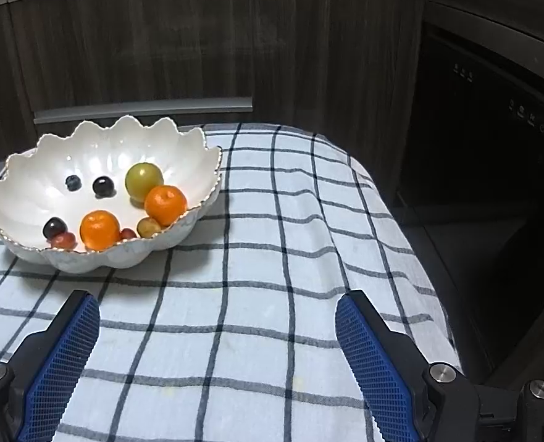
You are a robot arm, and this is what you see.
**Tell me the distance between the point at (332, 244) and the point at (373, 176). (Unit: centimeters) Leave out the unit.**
72.3

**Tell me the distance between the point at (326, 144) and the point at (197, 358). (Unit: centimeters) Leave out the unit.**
40.1

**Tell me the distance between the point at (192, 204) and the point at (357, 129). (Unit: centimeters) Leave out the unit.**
64.7

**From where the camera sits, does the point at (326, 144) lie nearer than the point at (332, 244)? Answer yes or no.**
no

